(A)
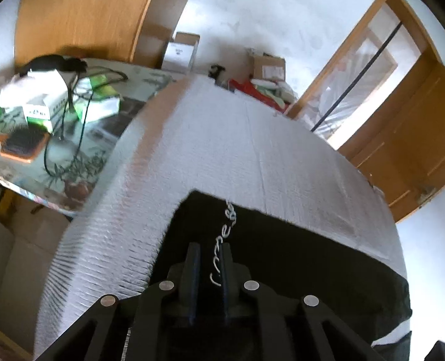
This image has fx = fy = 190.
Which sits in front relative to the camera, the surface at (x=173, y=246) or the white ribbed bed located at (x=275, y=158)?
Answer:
surface at (x=173, y=246)
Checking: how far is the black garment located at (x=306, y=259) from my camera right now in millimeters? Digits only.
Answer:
201
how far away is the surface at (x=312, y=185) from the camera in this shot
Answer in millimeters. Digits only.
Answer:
306
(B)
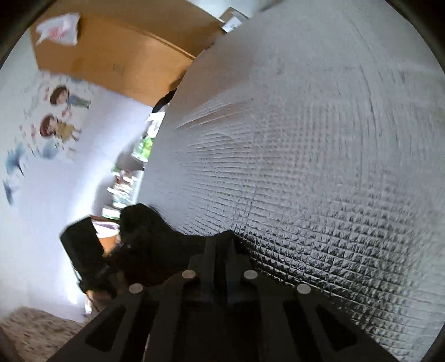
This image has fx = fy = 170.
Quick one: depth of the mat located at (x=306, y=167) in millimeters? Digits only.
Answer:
98
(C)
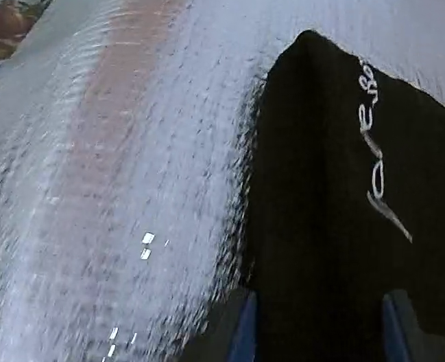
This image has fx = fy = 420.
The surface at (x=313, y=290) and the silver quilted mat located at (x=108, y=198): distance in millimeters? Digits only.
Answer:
71
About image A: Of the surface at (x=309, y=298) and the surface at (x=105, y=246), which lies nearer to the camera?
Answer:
surface at (x=309, y=298)
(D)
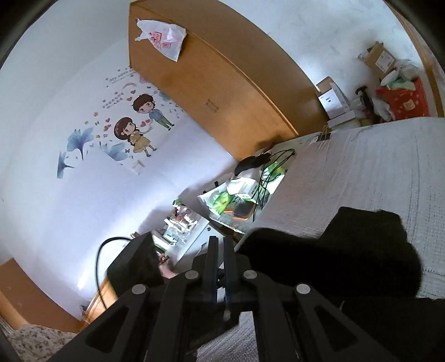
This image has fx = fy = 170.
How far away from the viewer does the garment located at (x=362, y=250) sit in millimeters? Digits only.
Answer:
157
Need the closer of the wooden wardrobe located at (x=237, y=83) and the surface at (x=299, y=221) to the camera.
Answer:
surface at (x=299, y=221)
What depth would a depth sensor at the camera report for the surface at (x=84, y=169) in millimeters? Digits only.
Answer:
1149
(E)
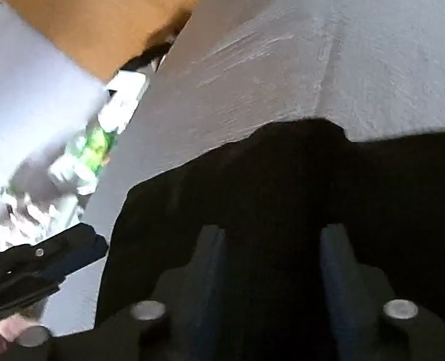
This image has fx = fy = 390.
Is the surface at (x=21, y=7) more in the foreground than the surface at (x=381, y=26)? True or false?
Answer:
False
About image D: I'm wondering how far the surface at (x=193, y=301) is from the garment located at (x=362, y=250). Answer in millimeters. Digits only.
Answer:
218
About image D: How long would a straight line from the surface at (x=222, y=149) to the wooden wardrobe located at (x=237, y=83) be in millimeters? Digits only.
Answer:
849
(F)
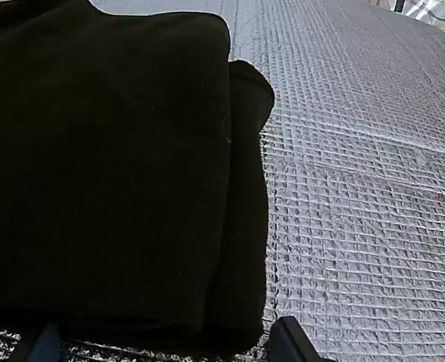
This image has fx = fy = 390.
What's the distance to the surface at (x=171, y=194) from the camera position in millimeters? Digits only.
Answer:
116
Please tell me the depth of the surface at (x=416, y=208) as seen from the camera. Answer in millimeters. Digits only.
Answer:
169
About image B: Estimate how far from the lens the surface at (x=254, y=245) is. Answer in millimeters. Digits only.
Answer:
116
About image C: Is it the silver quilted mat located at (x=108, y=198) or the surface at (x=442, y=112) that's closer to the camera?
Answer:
silver quilted mat located at (x=108, y=198)
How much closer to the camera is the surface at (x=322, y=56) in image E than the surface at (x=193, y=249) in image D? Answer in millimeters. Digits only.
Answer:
787
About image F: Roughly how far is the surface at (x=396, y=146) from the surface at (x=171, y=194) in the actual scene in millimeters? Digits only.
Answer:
141
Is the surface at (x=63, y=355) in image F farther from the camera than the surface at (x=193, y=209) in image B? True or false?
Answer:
False
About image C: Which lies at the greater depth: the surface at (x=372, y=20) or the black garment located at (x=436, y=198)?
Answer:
surface at (x=372, y=20)
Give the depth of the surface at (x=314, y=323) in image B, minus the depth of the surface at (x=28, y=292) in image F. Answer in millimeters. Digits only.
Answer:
-46
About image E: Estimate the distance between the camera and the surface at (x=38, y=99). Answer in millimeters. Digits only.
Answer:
1534
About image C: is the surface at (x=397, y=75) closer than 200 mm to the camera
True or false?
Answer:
False
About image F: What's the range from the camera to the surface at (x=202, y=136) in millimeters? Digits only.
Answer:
136
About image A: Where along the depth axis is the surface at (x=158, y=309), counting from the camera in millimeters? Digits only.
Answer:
57
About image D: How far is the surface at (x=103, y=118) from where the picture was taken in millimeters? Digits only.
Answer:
1190
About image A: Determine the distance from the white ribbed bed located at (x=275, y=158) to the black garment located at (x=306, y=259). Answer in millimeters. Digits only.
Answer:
161
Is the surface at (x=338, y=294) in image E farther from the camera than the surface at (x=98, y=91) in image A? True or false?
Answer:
False
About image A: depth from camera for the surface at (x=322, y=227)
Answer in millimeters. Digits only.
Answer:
252
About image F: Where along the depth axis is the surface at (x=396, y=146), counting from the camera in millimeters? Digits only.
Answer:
198
